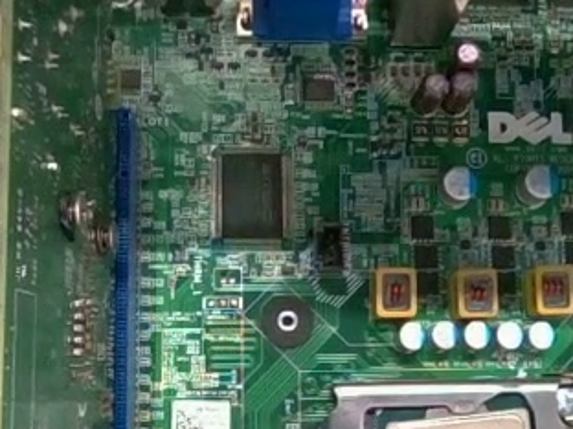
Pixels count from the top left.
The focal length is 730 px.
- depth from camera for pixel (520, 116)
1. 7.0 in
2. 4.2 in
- 1.
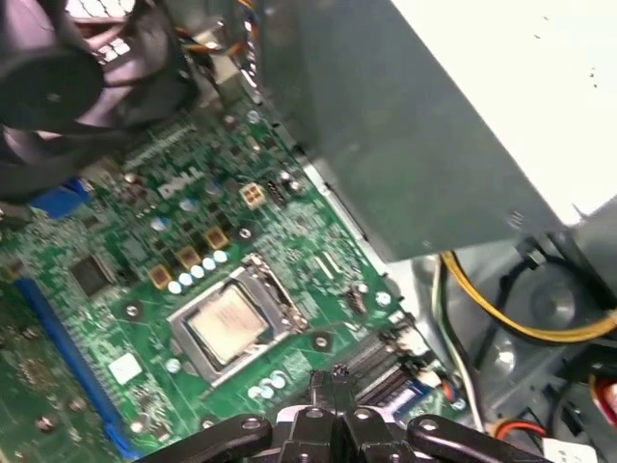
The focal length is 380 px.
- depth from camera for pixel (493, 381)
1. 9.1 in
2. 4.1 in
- 1.
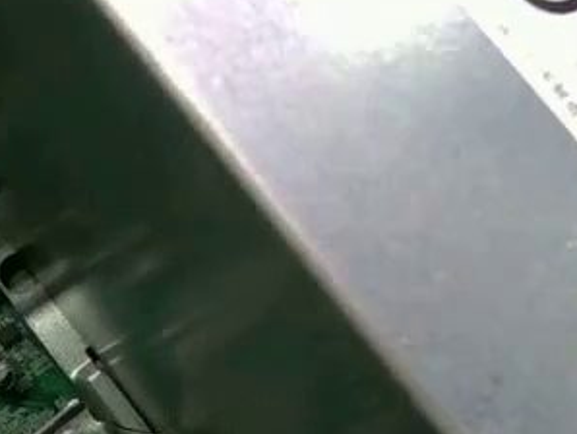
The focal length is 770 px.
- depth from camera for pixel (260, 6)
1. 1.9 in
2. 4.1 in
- 1.
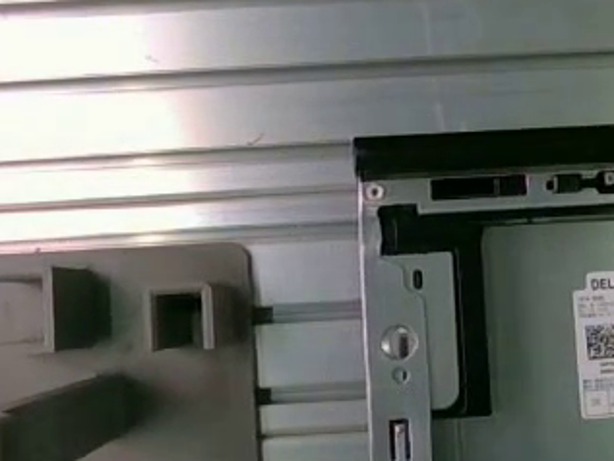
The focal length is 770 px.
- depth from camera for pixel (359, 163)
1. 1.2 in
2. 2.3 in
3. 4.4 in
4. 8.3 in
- 4.
